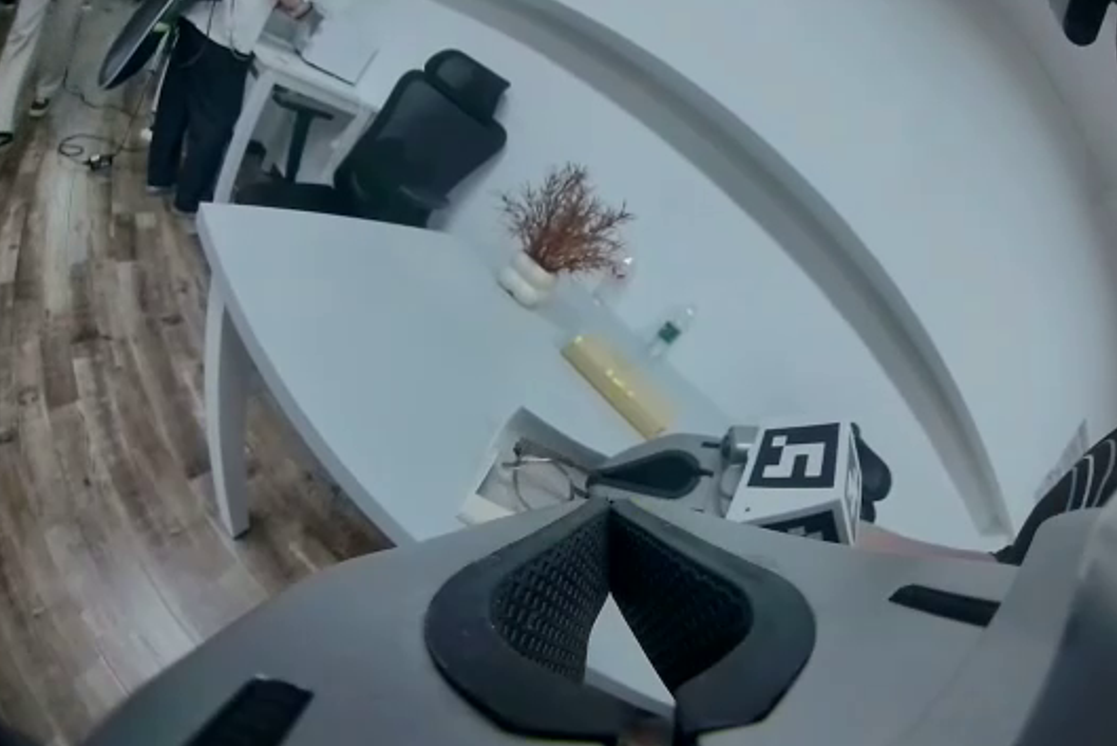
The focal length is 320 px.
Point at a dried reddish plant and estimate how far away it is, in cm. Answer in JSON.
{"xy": [558, 220], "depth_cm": 51.8}
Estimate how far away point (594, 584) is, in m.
0.09
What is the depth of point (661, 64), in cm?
79.4
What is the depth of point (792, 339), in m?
1.03
